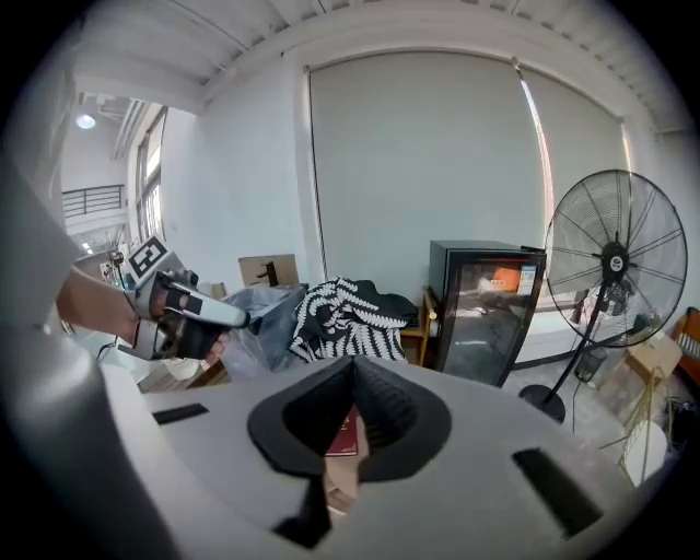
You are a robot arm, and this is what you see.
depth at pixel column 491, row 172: 0.82 m
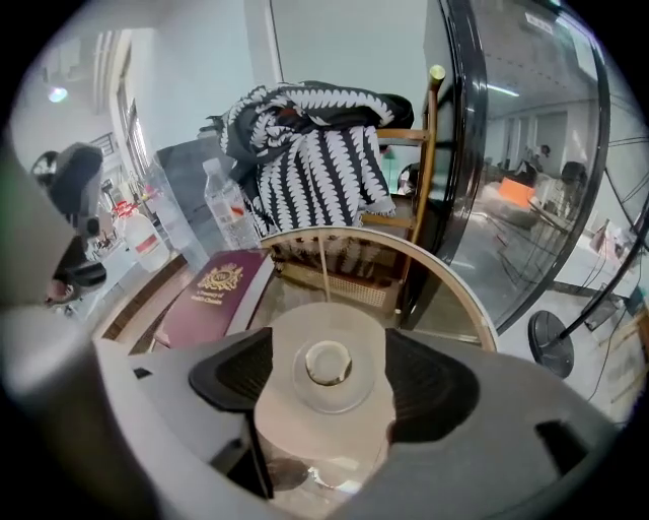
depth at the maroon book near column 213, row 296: 0.22 m
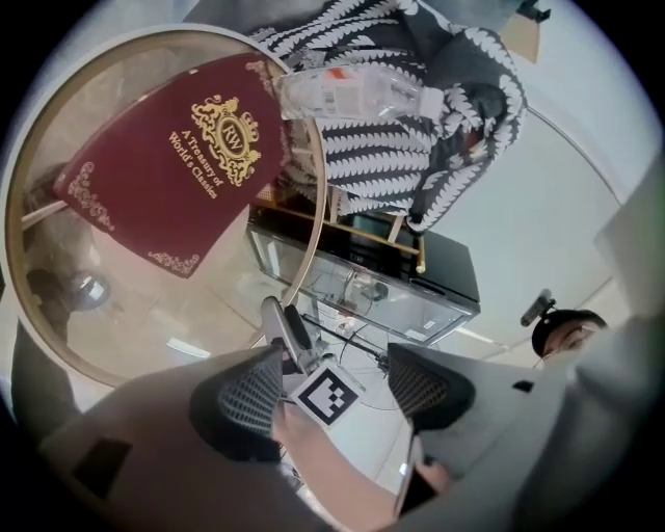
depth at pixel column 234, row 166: 0.14 m
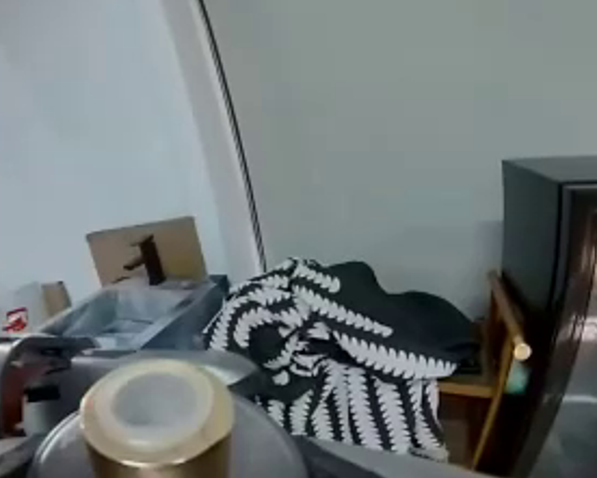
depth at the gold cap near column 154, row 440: 0.06 m
